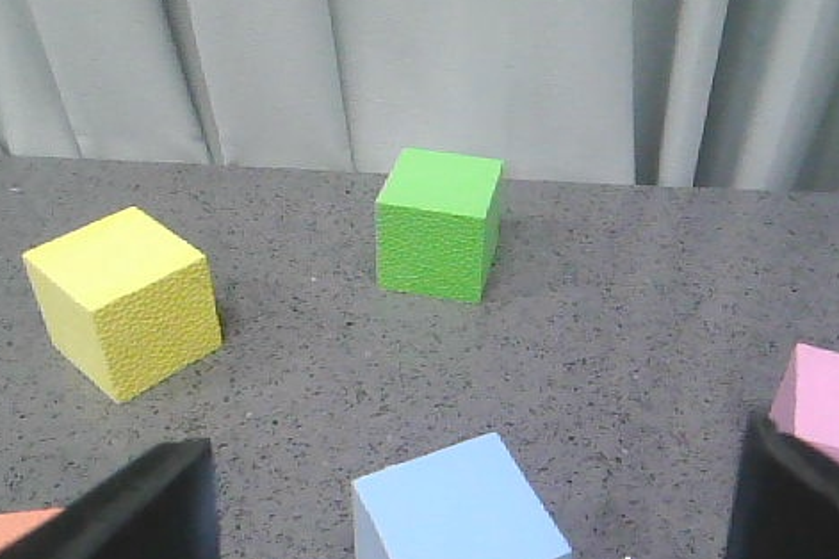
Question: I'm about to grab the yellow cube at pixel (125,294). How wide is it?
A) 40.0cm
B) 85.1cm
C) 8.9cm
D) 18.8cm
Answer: C

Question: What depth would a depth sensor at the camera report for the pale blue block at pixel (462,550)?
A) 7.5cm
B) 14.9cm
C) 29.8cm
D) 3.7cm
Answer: C

